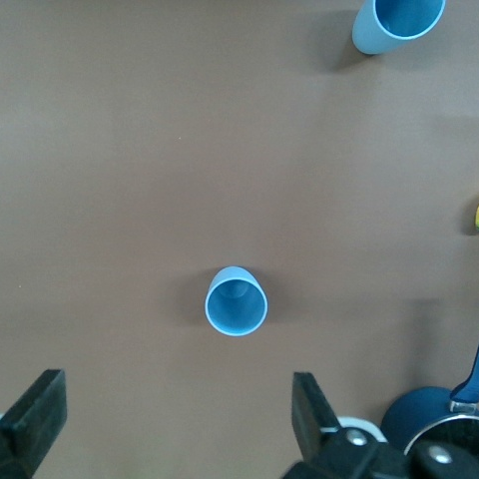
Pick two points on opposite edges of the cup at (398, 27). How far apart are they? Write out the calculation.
Real span ~ 9.5 cm
Endpoints: (353, 27), (432, 27)
Span in pixels = 432 - 353 = 79 px
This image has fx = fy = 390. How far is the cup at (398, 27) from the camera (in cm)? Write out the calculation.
Distance = focal length * real span / span in pixels = 390 * 9.5 / 79 = 46.9 cm
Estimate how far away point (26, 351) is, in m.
0.618
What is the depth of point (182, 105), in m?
0.542
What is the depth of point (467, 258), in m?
0.573
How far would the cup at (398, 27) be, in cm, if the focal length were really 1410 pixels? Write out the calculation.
Distance = focal length * real span / span in pixels = 1410 * 9.5 / 79 = 169.6 cm
